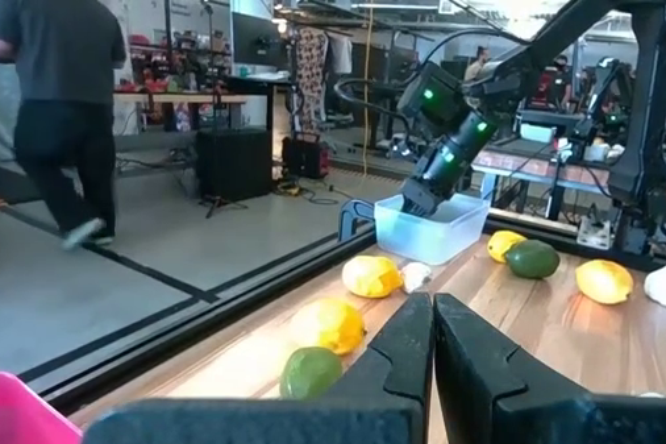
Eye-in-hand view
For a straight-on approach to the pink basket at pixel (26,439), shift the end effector 0.221 meters to the left and 0.133 meters down.
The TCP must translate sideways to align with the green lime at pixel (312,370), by 0.072 meters to the left.
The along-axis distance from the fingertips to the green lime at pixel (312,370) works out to 0.162 meters.
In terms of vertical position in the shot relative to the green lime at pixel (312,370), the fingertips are further up.
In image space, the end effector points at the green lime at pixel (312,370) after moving down.
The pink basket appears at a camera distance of 0.241 meters.
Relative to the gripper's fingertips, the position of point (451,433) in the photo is lower.
